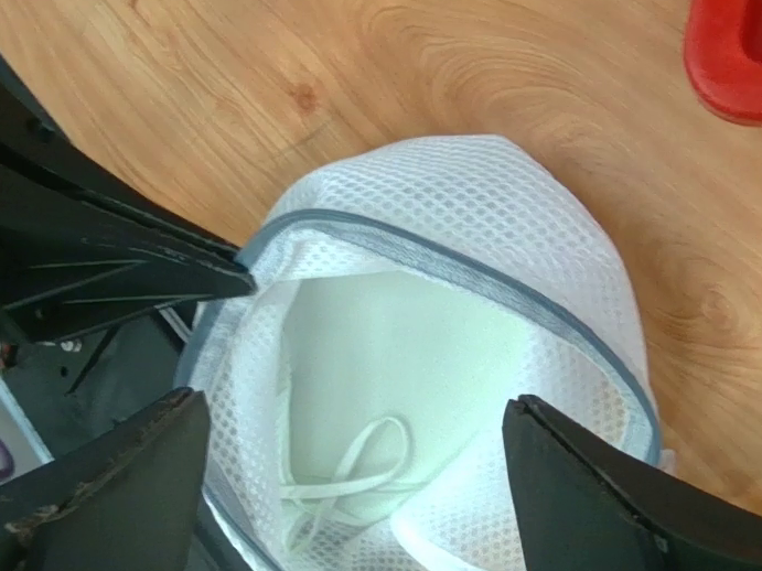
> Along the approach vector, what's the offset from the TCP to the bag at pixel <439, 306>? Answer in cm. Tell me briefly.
Approximately 10.1 cm.
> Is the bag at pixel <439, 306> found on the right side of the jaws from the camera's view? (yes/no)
Yes.
